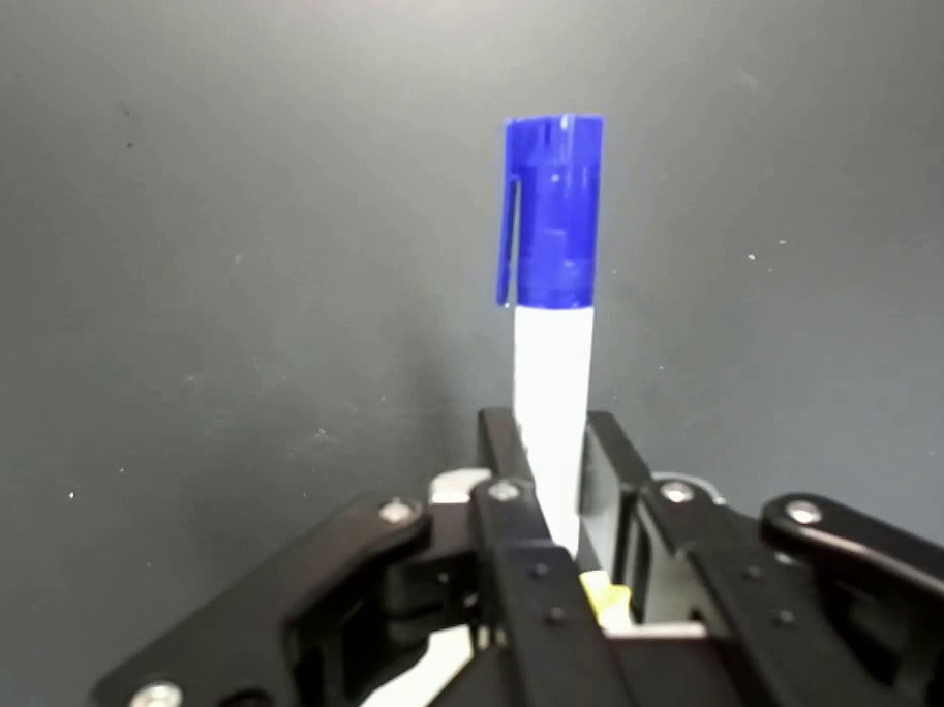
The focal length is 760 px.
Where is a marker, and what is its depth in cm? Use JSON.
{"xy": [555, 143], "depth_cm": 14.9}
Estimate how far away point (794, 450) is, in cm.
28.7
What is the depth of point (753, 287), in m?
0.29
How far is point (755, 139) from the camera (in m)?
0.29
